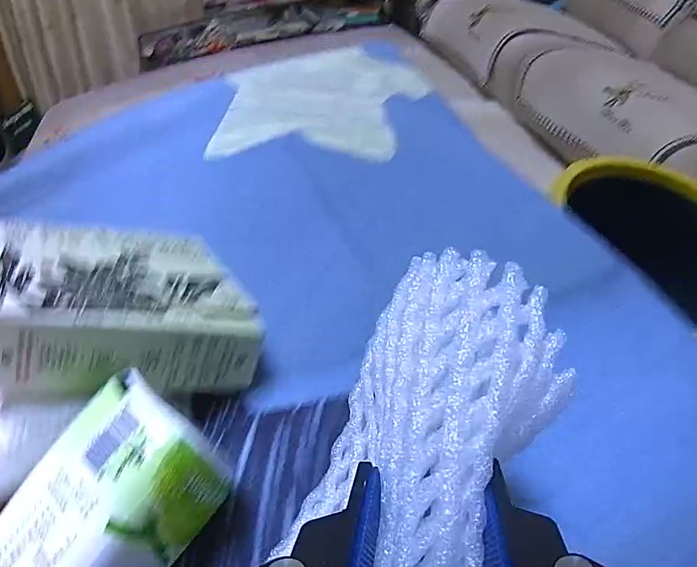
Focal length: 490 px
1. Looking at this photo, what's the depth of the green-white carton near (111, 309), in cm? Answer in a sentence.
The green-white carton near (111, 309) has a depth from the camera of 15.3 centimetres.
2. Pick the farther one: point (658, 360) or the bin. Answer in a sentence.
As for point (658, 360) and the bin, the farther away is the bin.
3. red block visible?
No.
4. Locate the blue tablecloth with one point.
(622, 474)
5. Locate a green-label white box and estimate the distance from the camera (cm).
(111, 513), 11.9 centimetres
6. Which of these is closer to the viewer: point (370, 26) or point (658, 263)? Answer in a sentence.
Of point (370, 26) and point (658, 263), the camera is closer to point (658, 263).
